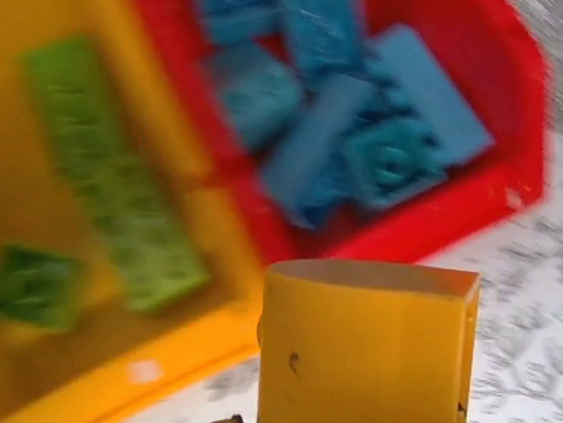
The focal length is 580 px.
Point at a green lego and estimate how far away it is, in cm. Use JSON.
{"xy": [33, 287], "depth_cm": 23.2}
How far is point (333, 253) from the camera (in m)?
0.217
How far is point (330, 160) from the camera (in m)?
0.240
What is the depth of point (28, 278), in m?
0.232
